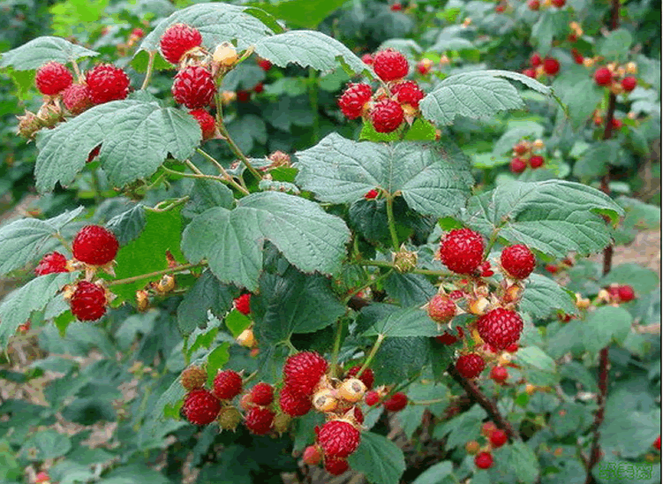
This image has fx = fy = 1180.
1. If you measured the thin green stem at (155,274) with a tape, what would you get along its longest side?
I make the thin green stem at (155,274) about 0.040 m.
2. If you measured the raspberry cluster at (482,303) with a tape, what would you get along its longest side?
I make the raspberry cluster at (482,303) about 0.055 m.
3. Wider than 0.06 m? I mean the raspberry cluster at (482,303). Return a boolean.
false
